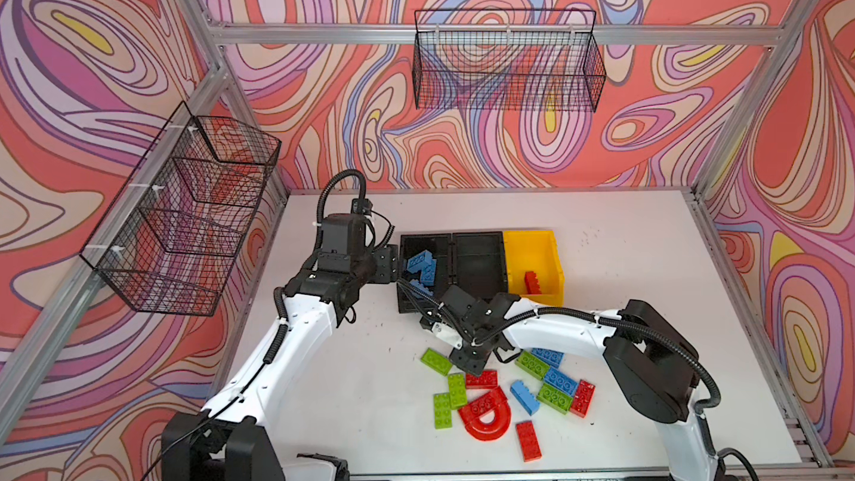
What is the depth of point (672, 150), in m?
1.199
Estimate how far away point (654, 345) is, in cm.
56.1
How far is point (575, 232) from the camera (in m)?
1.143
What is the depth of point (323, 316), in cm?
54.5
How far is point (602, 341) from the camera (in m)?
0.531
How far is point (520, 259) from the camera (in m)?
1.074
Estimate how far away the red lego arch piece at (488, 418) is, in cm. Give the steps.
Endpoints: (466, 430), (509, 405)
True size: about 9.3 cm
Apparent size = sqrt((509 - 466)^2 + (430 - 405)^2) = 50 px
Focal length: about 440 px
Depth = focal length * true size / apparent size = 440 * 9.3 / 50 = 81.8 cm
